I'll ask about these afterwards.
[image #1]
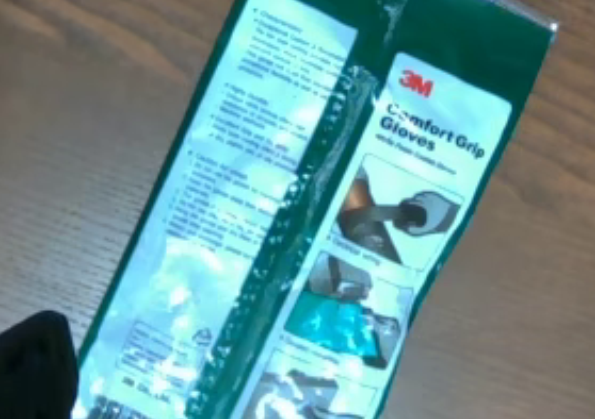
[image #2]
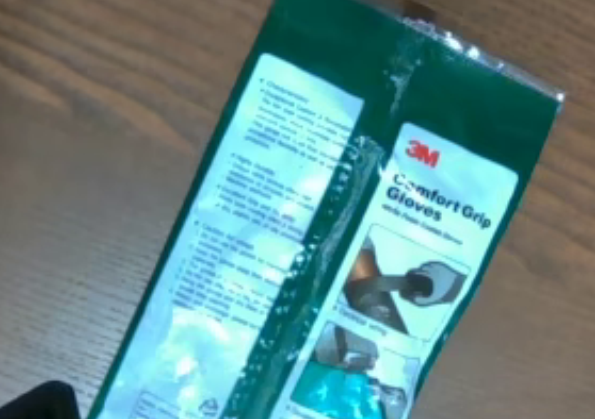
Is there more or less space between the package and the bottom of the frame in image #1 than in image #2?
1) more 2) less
1
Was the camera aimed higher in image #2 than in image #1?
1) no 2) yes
2
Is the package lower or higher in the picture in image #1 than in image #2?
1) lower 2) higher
2
